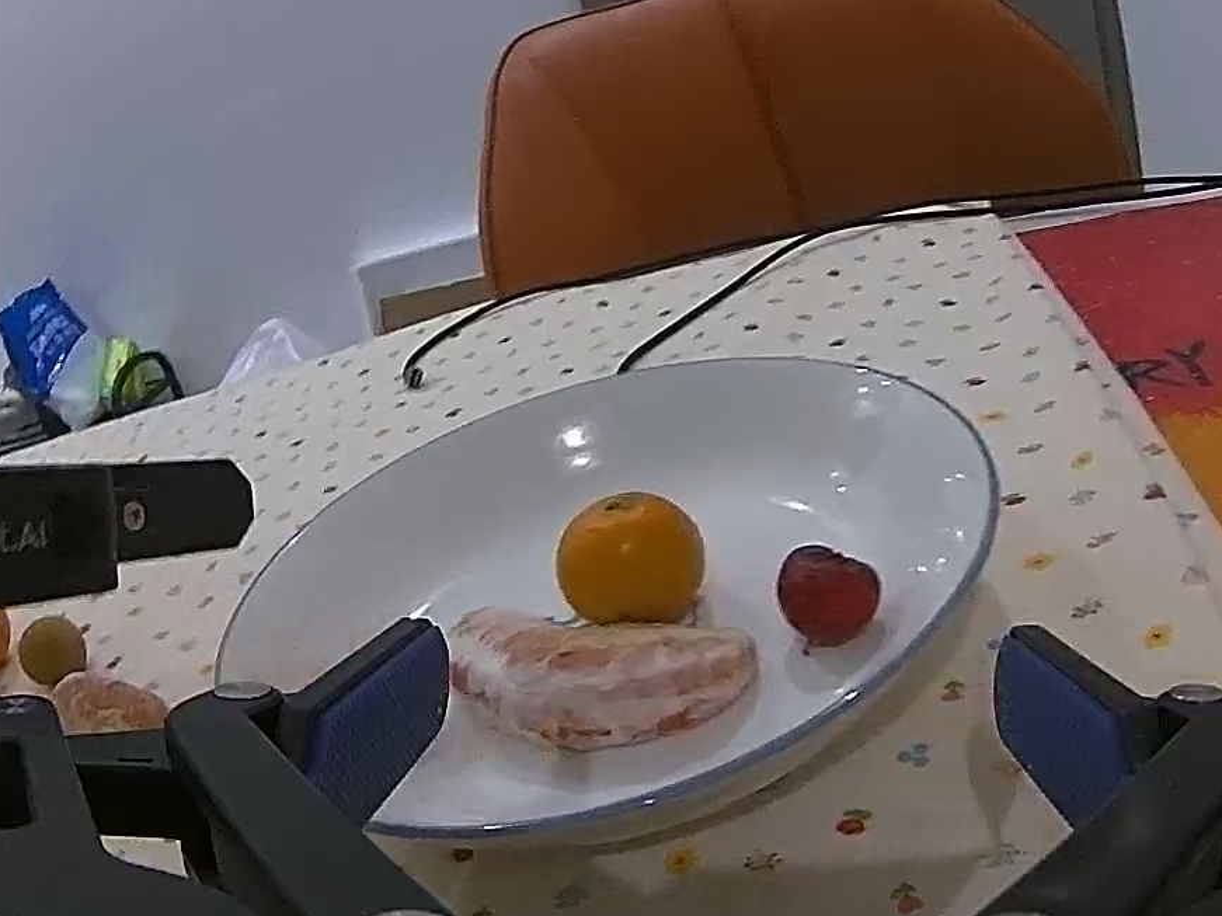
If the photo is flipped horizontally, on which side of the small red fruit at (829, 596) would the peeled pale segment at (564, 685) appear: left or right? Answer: right
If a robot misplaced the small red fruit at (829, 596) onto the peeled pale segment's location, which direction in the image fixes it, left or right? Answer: right
